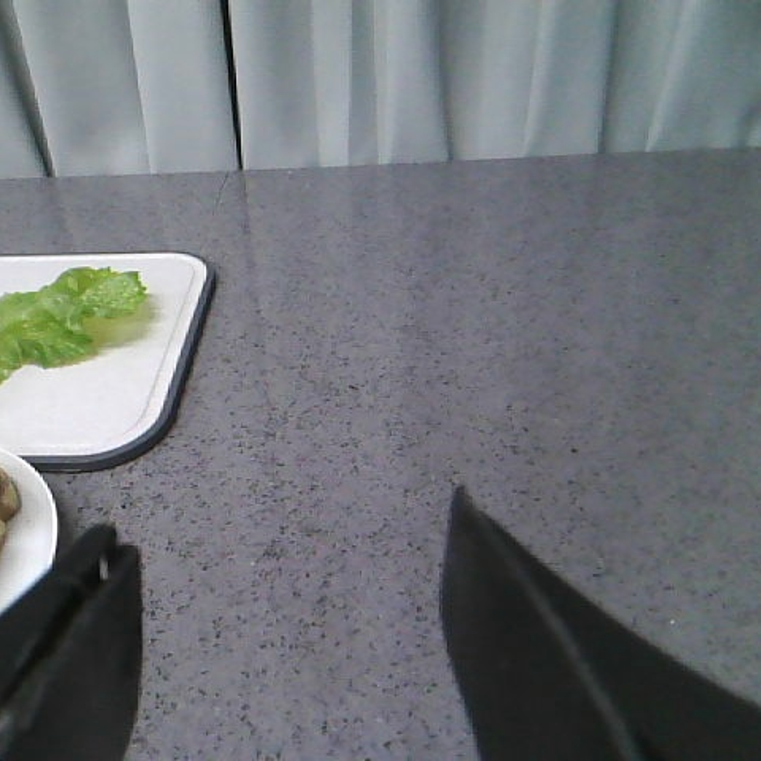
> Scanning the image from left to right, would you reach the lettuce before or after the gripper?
Before
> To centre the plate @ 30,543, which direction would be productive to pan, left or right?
Left
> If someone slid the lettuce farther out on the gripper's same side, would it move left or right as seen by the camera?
Left
